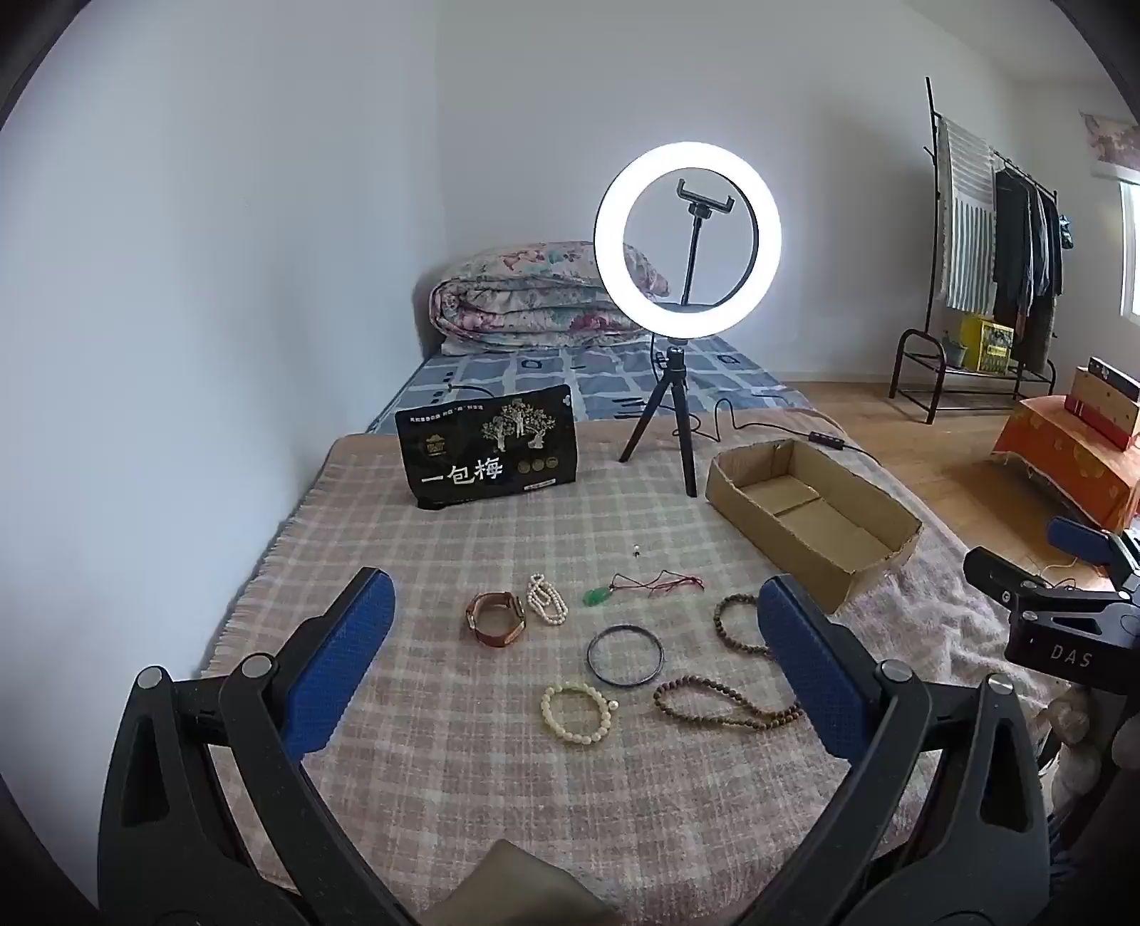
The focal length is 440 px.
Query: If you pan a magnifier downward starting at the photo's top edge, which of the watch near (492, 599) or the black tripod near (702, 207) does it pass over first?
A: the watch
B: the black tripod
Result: B
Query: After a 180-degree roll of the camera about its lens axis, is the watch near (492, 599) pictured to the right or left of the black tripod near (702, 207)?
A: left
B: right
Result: B
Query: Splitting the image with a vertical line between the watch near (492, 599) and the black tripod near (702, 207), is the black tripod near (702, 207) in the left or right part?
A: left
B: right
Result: B
